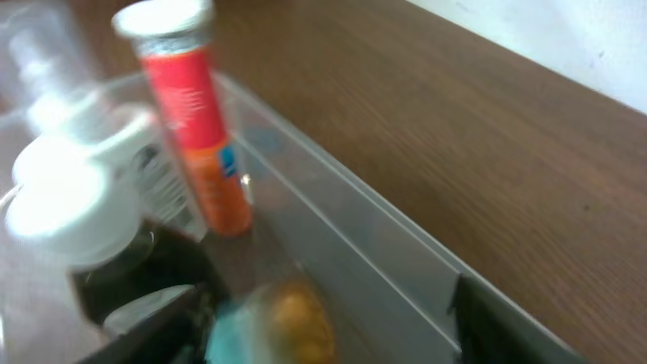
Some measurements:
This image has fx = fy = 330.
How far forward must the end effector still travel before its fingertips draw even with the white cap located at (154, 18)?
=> about 81 millimeters
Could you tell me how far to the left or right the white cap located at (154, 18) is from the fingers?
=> 71 millimeters to the left
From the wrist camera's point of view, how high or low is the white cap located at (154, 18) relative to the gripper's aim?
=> 76 millimeters up
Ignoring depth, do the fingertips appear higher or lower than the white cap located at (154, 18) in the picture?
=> lower
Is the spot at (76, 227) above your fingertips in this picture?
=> yes
